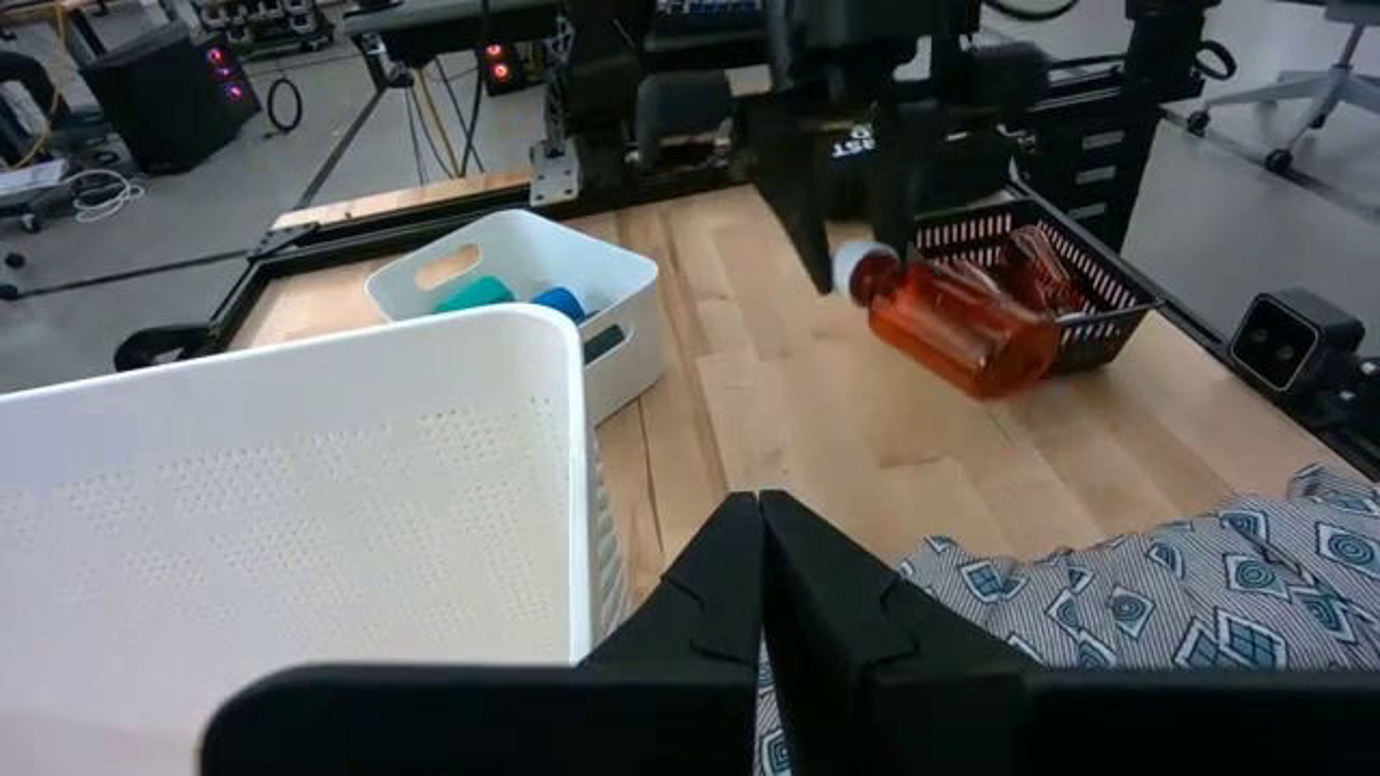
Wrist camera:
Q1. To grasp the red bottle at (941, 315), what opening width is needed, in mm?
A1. Roughly 40 mm.

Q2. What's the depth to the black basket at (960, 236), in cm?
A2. Roughly 53.0 cm.

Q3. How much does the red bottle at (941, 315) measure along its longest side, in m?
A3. Roughly 0.102 m.

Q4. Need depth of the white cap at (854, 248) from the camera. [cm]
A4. Roughly 31.6 cm.

